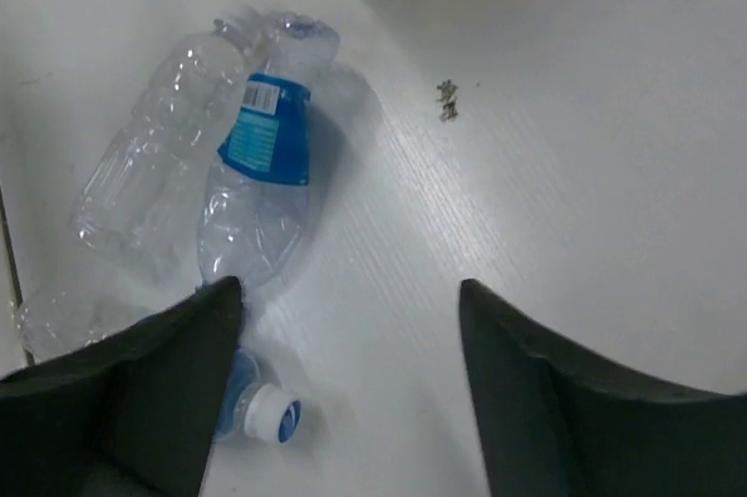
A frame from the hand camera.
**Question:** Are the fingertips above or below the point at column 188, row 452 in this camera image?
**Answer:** above

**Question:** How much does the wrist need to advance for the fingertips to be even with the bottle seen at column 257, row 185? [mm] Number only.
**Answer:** 142

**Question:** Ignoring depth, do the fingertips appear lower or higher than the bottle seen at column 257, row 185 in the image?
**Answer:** lower

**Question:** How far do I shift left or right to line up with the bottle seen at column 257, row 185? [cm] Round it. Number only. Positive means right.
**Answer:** -7

